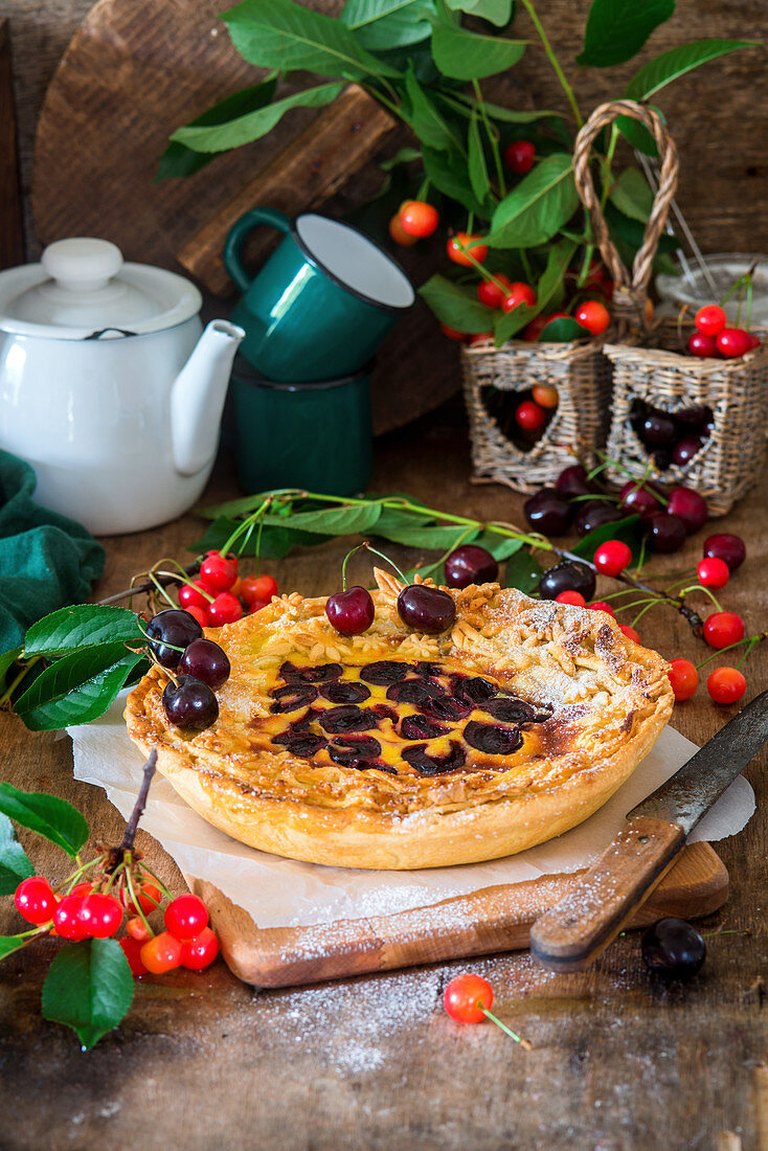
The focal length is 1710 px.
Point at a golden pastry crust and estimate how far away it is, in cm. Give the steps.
Location: (398, 796)
Opposite edges: (144, 750), (669, 704)
Apparent size = √((669 − 144)² + (750 − 704)²) = 527 px
True size ≈ 21.5 cm
Distance = focal length × true size ÷ apparent size = 1710 × 21.5 ÷ 527 = 69.8 cm
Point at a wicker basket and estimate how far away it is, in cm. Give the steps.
Location: (565, 421)
Opposite edges: (473, 479), (595, 342)
Apparent size = √((595 − 473)² + (479 − 342)²) = 183 px
True size ≈ 11.0 cm
Distance = focal length × true size ÷ apparent size = 1710 × 11.0 ÷ 183 = 102.8 cm
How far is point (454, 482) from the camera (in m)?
1.095
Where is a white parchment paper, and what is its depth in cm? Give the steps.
Location: (355, 886)
Opposite edges: (78, 775), (742, 827)
Apparent size = √((742 − 78)² + (827 − 775)²) = 666 px
True size ≈ 26.6 cm
Distance = focal length × true size ÷ apparent size = 1710 × 26.6 ÷ 666 = 68.3 cm
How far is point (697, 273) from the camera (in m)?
1.098
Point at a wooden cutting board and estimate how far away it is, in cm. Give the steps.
Location: (434, 925)
Opposite edges: (222, 953), (724, 884)
Apparent size = √((724 − 222)² + (953 − 884)²) = 507 px
True size ≈ 19.4 cm
Distance = focal length × true size ÷ apparent size = 1710 × 19.4 ÷ 507 = 65.4 cm
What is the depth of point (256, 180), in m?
1.059
